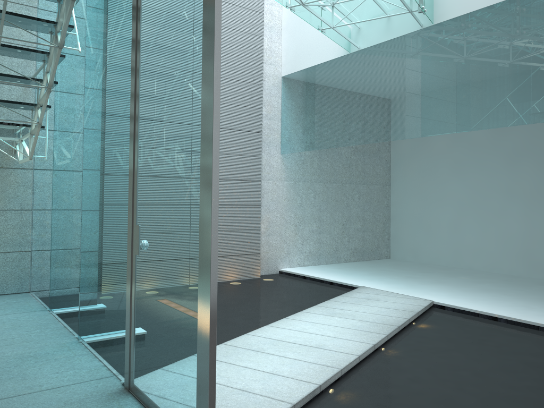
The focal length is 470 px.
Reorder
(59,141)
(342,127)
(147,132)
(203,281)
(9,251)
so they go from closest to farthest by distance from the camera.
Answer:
(203,281) < (147,132) < (59,141) < (9,251) < (342,127)

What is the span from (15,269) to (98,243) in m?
2.32

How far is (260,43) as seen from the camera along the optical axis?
609 cm

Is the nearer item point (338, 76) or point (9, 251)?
point (9, 251)

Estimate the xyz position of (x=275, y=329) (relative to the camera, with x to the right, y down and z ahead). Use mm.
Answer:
(25, 1025, 3411)

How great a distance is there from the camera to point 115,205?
2.55 m

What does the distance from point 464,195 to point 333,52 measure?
286cm

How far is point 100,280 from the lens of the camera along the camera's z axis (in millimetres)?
2732

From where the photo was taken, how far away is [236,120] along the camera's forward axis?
5847 mm

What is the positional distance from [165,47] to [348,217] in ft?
18.2

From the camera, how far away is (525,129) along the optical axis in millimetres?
6068

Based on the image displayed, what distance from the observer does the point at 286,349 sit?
9.68 ft

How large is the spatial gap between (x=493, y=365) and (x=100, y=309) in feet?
7.80

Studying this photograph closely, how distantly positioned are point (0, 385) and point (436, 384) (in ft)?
7.37

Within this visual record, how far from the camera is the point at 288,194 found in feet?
21.5

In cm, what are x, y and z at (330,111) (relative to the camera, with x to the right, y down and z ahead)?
(71, -92, 569)

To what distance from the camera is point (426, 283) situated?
5432mm

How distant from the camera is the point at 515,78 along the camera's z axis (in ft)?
12.8

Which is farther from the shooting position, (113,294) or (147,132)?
(113,294)

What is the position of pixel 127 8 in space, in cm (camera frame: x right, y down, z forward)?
(-76, -94, 248)

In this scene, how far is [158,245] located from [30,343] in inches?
63.4

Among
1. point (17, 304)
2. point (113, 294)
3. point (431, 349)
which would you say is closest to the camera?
point (113, 294)

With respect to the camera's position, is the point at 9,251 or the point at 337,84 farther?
the point at 337,84
